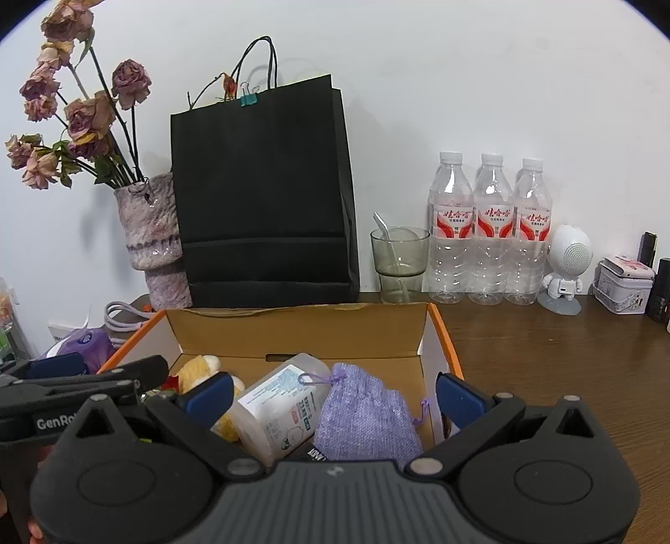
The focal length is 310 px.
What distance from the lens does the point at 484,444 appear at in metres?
0.06

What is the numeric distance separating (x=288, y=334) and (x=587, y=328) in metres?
0.42

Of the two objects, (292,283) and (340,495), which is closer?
(340,495)

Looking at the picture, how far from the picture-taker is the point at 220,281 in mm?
434

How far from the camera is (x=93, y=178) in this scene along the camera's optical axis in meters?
0.52

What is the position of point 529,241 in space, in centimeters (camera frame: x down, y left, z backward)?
(-8.6, -27.5, -37.7)

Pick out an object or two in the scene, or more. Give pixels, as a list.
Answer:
- clear labelled plastic jar (279, 402)

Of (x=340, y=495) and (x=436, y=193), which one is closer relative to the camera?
(x=340, y=495)

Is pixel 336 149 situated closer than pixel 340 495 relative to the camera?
No

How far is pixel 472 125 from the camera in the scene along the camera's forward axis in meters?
0.37

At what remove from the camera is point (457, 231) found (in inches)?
15.53

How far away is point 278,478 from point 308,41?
0.52 metres

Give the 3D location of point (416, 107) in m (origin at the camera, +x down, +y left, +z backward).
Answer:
(-0.278, -0.116, -0.374)

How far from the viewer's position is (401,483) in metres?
0.05

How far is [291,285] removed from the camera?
16.30 inches

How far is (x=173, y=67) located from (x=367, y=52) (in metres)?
0.35

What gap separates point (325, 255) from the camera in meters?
0.38

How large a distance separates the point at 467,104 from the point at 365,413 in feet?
1.40
